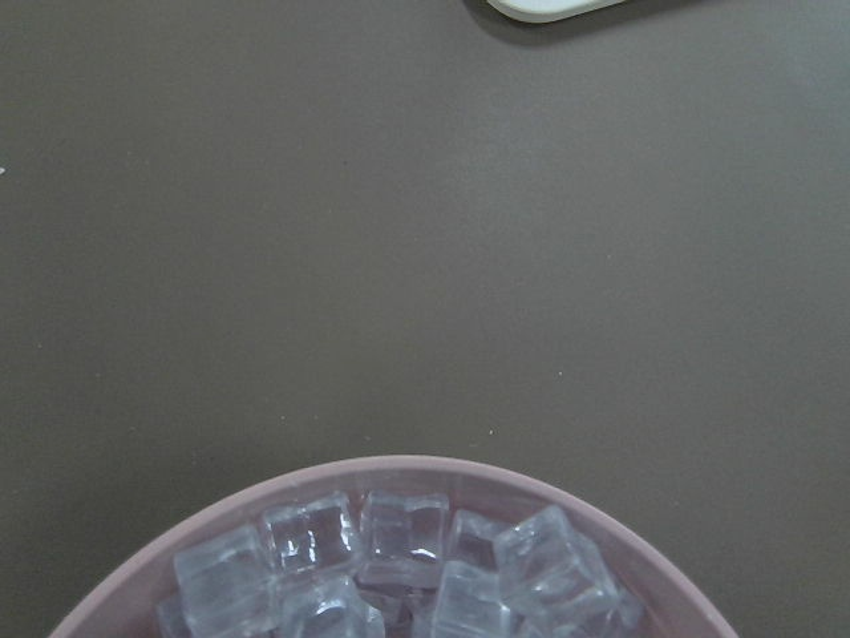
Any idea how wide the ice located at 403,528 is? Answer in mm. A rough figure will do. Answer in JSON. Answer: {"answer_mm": 23}
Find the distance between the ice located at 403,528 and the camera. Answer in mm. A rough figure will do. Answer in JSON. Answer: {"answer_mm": 172}
